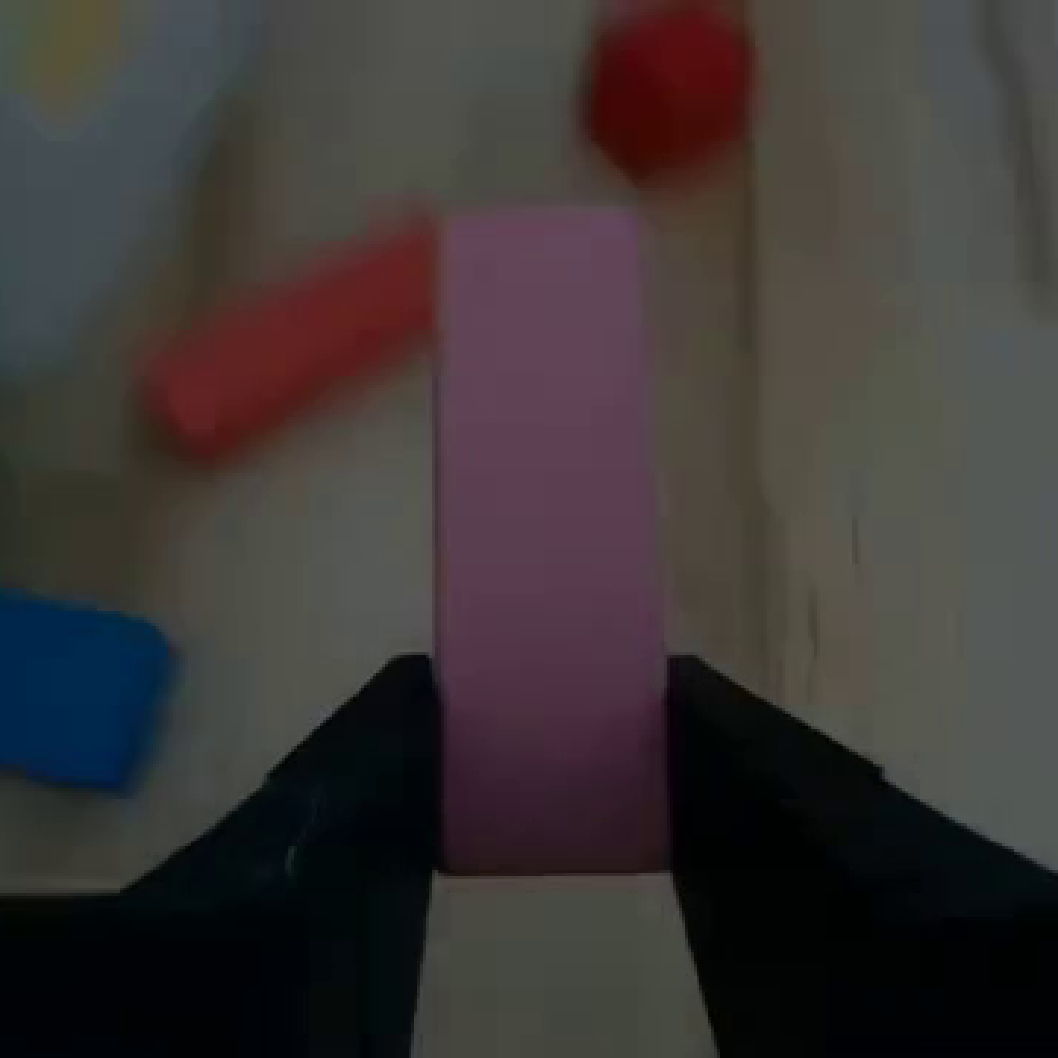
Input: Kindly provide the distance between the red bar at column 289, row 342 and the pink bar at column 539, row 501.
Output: From the red bar at column 289, row 342 to the pink bar at column 539, row 501 it is 115 millimetres.
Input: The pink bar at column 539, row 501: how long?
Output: The maximum extent of the pink bar at column 539, row 501 is roughly 71 millimetres.
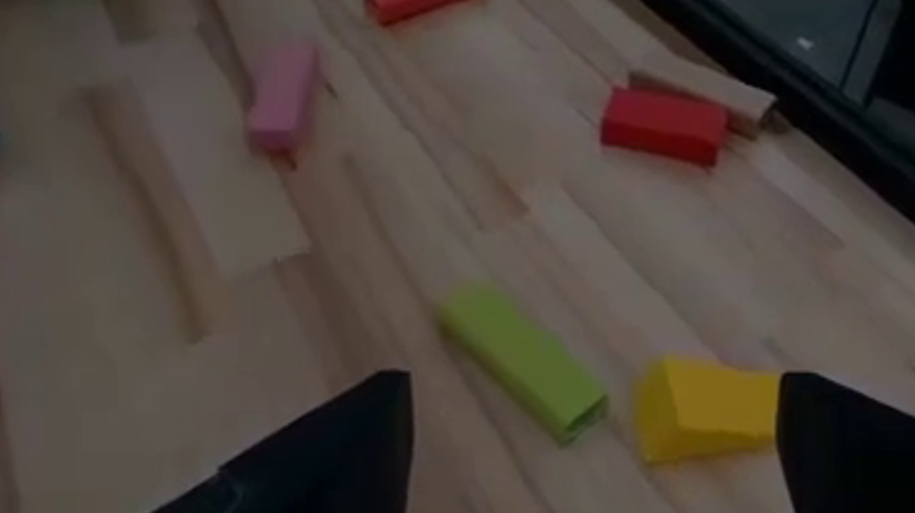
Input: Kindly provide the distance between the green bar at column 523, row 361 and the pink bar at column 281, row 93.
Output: From the green bar at column 523, row 361 to the pink bar at column 281, row 93 it is 208 millimetres.
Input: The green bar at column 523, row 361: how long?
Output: The maximum extent of the green bar at column 523, row 361 is roughly 77 millimetres.
